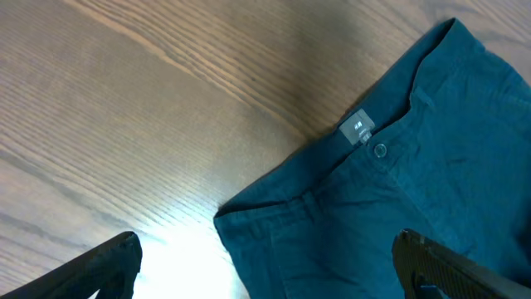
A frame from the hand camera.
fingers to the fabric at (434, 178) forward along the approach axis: 23.0 cm
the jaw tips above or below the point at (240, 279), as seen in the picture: above
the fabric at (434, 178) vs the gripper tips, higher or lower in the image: higher
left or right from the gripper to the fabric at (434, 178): right
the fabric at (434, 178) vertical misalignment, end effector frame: down 11.7 cm
